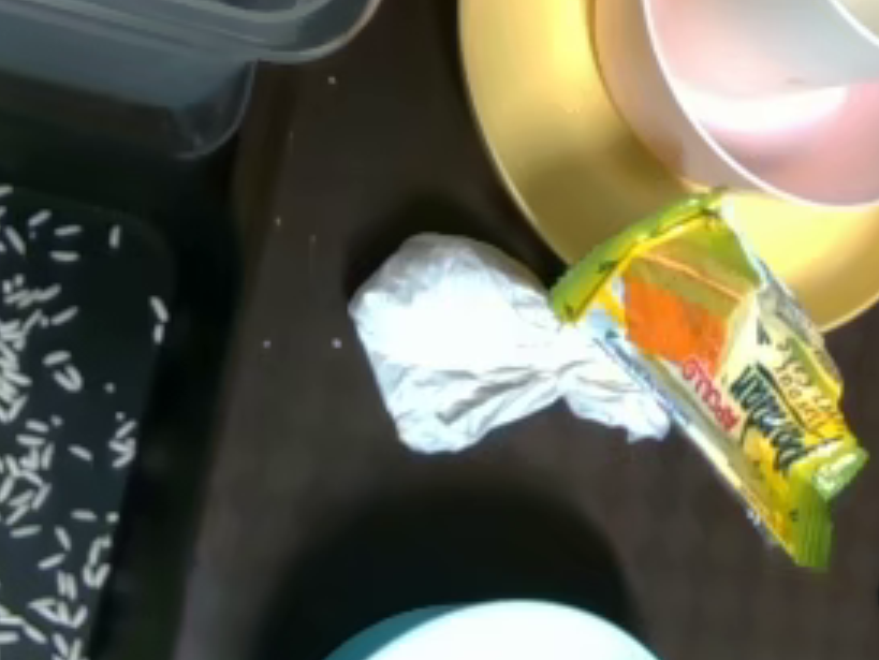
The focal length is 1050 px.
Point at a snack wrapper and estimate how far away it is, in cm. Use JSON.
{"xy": [674, 294], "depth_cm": 27.6}
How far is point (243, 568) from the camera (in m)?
0.266
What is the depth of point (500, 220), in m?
0.306
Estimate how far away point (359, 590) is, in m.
0.276
